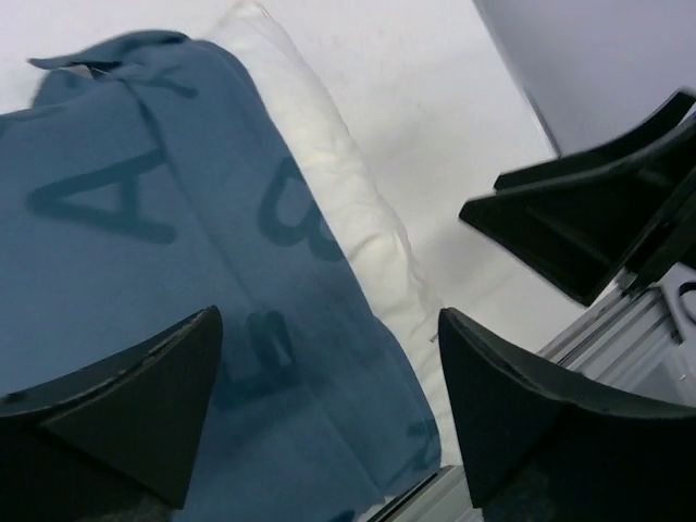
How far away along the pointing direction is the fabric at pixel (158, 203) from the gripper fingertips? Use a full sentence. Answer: The fingertips would draw even with the fabric at pixel (158, 203) after a forward move of 3.1 inches.
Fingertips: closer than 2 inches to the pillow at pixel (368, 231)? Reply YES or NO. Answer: NO
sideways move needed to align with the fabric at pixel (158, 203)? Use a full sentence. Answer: To be in line with the fabric at pixel (158, 203), the fingertips should slide 3.6 inches to the left.
